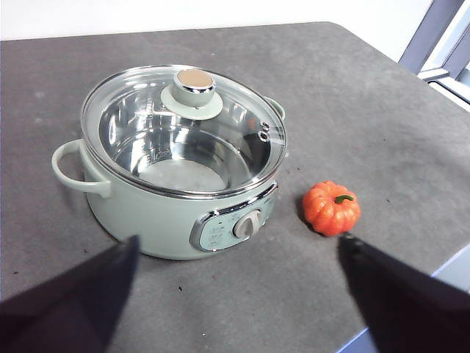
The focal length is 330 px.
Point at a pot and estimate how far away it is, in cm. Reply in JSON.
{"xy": [181, 146], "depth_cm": 52.1}
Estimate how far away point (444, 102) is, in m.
0.906
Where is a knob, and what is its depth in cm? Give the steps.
Pixel: (248, 224)
Endpoints: (236, 237), (260, 213)
Apparent size = sqrt((260 - 236)^2 + (237 - 213)^2) = 34 px
Physical size ≈ 3.8 cm
Distance = focal length * physical size / apparent size = 330 * 3.8 / 34 = 36.9 cm
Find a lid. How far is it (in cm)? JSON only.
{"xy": [178, 130], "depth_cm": 50.1}
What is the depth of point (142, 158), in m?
0.499
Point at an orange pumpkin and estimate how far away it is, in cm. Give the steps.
Pixel: (332, 209)
Endpoints: (305, 216), (356, 198)
Apparent size = sqrt((356 - 305)^2 + (216 - 198)^2) = 54 px
Physical size ≈ 7.9 cm
Distance = focal length * physical size / apparent size = 330 * 7.9 / 54 = 48.3 cm
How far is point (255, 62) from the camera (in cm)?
85.5
